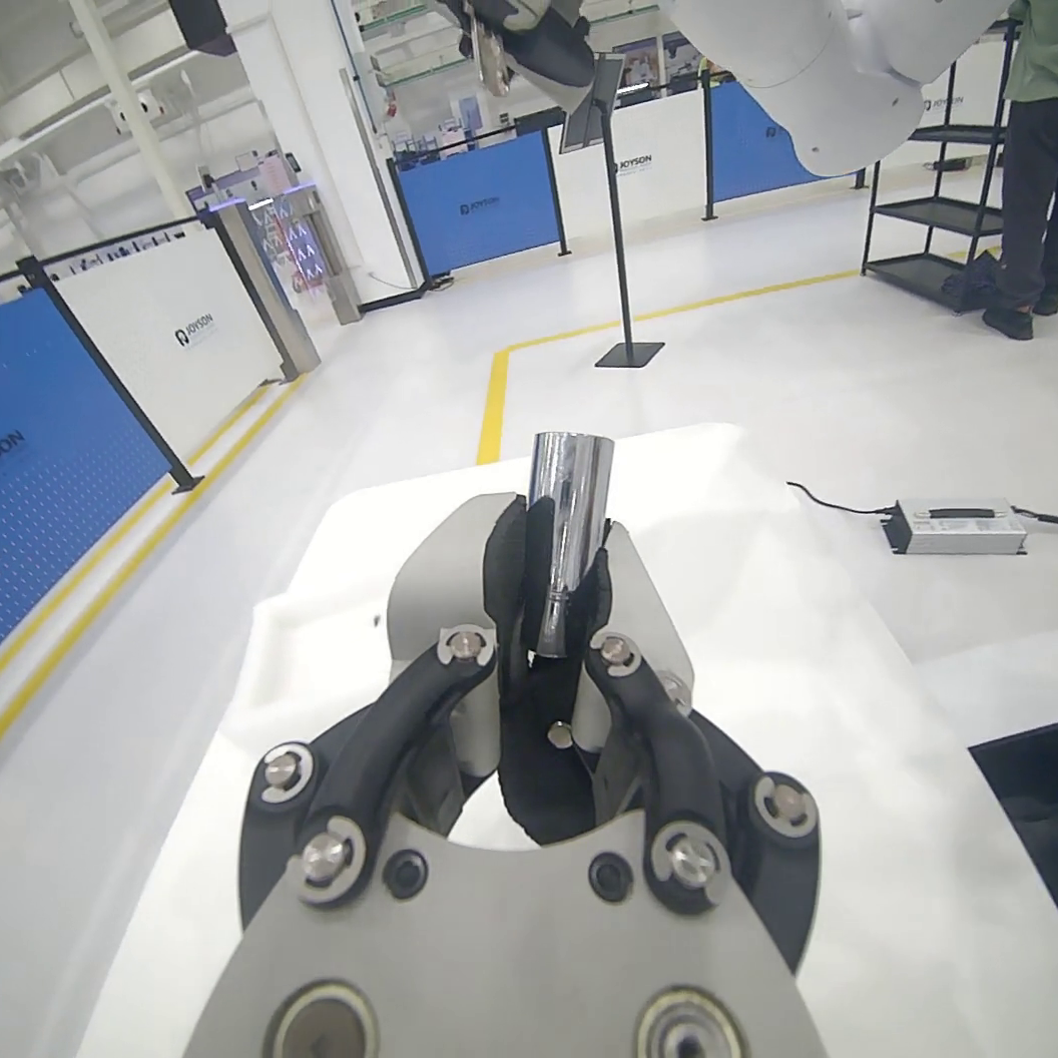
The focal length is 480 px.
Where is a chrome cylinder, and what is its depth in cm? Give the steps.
Location: (567, 464)
Edge pixels: (550, 656), (574, 434)
Apparent size = √((574 − 550)² + (656 − 434)²) = 223 px
Actual size ≈ 4.9 cm
Distance from the camera = focal length × actual size ÷ apparent size = 480 × 4.9 ÷ 223 = 10.5 cm
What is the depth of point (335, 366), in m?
3.70
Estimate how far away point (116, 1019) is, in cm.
27.9
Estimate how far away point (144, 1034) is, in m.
0.27
